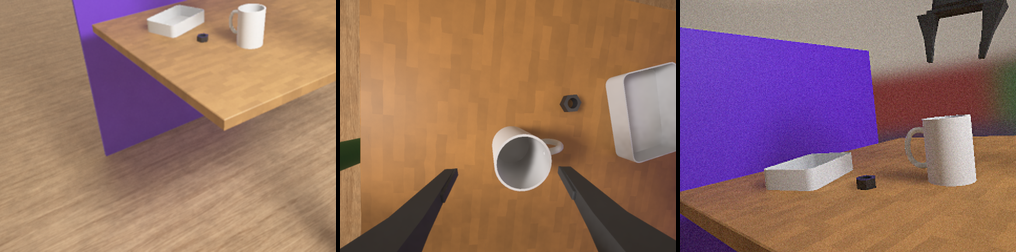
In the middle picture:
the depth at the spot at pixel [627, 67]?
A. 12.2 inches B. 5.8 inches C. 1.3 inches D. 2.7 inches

A

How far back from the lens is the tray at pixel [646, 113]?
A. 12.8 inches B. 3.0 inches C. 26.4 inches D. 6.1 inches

A

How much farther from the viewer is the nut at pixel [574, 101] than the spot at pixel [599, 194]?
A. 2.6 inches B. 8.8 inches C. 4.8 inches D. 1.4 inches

B

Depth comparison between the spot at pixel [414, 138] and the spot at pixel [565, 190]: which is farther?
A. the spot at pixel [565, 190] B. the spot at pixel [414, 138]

A

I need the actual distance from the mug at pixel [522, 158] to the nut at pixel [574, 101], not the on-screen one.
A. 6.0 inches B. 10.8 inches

A

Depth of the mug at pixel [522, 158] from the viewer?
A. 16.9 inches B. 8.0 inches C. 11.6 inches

C

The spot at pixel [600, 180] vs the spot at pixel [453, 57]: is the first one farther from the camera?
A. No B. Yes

B

